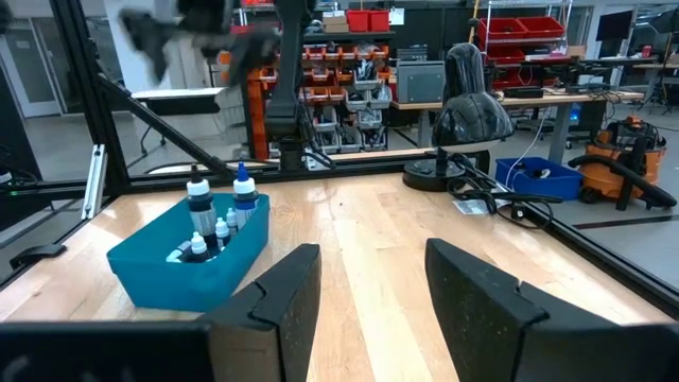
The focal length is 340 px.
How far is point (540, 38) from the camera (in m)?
3.080
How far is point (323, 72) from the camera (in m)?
2.303
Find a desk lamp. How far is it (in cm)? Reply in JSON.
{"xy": [472, 125], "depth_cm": 52.8}
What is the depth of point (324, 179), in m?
0.760
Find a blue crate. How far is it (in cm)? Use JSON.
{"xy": [166, 285], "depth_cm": 35.0}
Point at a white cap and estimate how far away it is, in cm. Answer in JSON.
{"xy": [198, 247], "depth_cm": 41.1}
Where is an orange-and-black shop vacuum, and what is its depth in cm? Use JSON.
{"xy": [619, 163], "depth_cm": 217.9}
